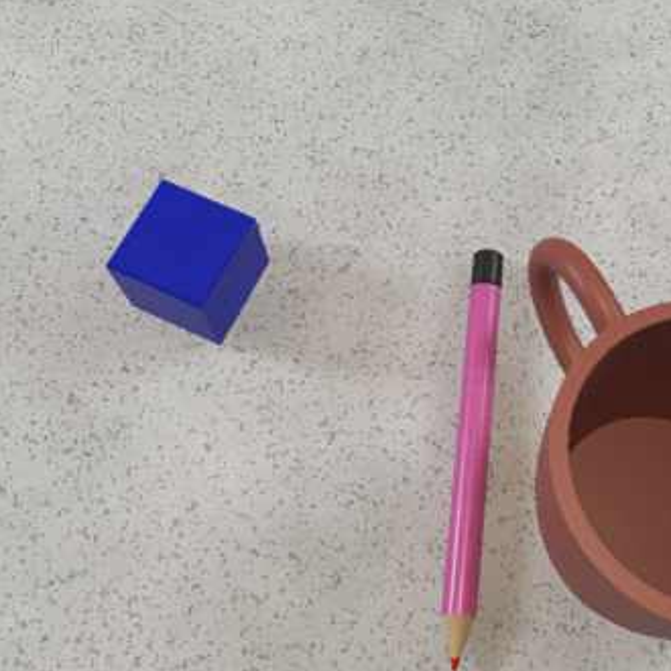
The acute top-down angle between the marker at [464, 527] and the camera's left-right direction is 82 degrees.
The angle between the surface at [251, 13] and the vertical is 90 degrees.
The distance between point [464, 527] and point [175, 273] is 12.2 cm.
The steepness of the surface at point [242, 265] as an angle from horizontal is 90 degrees.
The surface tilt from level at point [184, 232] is 0 degrees.
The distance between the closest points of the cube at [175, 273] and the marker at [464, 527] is 7.3 cm.
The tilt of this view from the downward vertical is 21 degrees.
